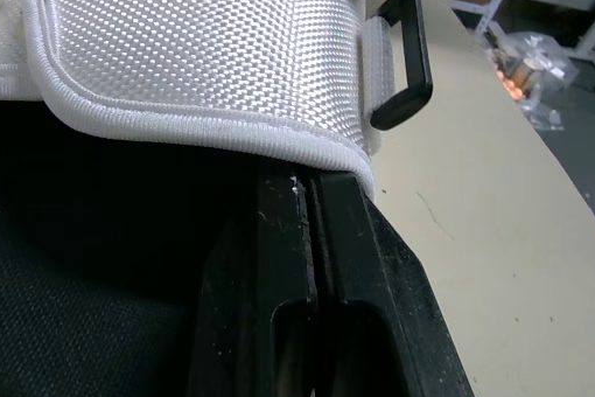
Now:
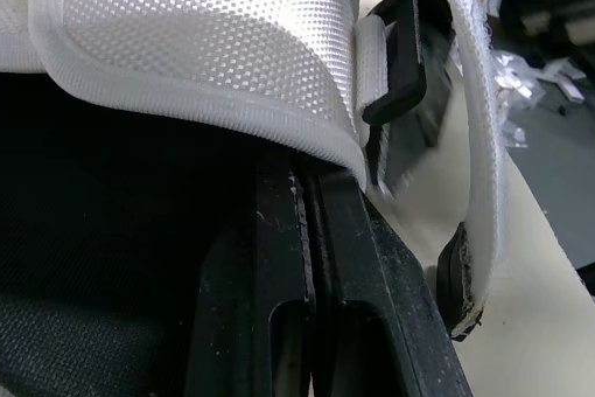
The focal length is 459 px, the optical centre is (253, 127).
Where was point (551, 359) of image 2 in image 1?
[593, 354]
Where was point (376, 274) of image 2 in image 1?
on the gripper
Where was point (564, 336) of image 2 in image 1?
out of view
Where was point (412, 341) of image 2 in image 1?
on the gripper
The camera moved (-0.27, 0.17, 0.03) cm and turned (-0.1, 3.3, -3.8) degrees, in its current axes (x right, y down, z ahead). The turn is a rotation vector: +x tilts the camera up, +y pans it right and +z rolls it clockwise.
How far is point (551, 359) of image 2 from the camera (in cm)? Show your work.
Same point in image 1: (593, 354)
Lens distortion: too large to triangulate
Depth by eye ≈ 11.2 cm
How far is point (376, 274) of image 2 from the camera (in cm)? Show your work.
Same point in image 1: it moves with the camera, so can't triangulate
Depth by eye ≈ 5.8 cm
